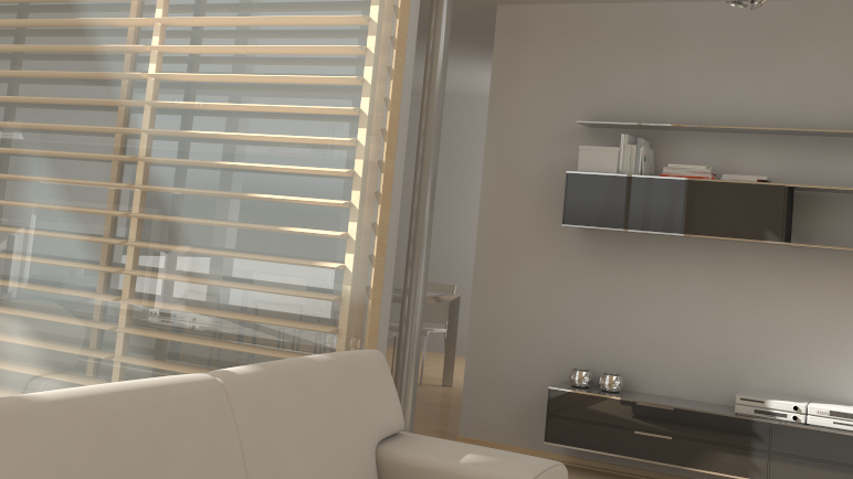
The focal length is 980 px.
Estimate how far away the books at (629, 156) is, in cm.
554.6
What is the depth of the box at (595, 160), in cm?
557.0
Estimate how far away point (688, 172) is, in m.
5.36
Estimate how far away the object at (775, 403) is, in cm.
507.6
